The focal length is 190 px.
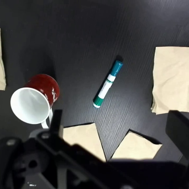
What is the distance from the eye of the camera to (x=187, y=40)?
0.433 metres

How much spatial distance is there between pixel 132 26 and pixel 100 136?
31.0 cm

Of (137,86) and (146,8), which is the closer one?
(146,8)

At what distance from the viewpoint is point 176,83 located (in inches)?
18.76

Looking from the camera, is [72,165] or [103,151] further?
[103,151]

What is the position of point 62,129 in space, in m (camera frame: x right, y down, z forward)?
(-0.024, 0.026, 0.138)

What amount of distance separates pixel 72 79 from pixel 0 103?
23.1 cm

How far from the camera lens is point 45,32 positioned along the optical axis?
0.444 meters

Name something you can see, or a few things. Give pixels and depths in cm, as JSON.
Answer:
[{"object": "capped marker", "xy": [107, 85], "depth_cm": 47.4}, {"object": "dark wood-grain table", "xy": [71, 29], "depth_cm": 43.8}, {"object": "red mug", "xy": [45, 85], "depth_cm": 44.0}, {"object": "tan paper napkin", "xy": [179, 79], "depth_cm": 47.3}]

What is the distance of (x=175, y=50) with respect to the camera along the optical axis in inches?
17.46

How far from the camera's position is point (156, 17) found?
1.368 feet

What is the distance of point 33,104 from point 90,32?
22.5 cm

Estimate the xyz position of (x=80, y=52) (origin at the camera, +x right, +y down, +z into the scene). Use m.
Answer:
(-0.035, -0.099, 0.459)

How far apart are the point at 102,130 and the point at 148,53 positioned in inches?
9.56

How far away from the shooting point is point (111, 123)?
1.769 ft

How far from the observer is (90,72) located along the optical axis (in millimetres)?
479

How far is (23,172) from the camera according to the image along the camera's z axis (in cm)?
11.0

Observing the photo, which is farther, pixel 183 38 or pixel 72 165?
pixel 183 38
